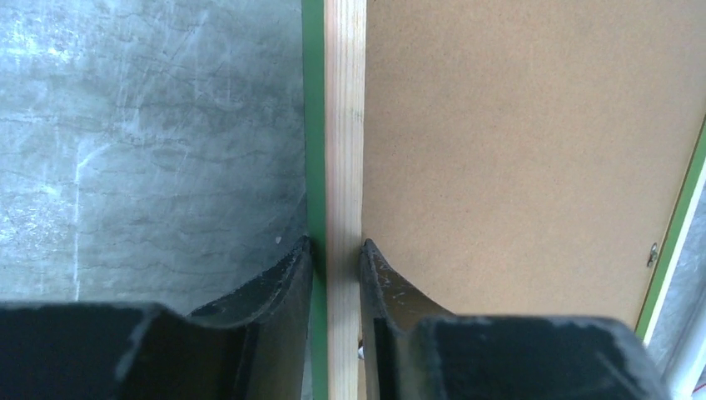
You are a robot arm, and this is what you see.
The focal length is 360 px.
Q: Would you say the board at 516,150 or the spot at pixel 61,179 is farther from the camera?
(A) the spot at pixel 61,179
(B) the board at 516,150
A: (B) the board at 516,150
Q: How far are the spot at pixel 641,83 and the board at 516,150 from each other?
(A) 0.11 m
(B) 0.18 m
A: (A) 0.11 m
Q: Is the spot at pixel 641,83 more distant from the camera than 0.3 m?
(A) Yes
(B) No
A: (B) No
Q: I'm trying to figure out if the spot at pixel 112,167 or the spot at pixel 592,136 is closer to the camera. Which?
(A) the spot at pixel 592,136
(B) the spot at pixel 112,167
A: (B) the spot at pixel 112,167
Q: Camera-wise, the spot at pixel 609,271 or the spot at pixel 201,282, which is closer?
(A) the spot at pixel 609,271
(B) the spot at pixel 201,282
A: (B) the spot at pixel 201,282
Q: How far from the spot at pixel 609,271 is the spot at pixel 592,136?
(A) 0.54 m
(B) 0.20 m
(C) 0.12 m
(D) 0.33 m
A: (C) 0.12 m
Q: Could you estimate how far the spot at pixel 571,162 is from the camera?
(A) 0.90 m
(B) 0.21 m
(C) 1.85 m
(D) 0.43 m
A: (B) 0.21 m
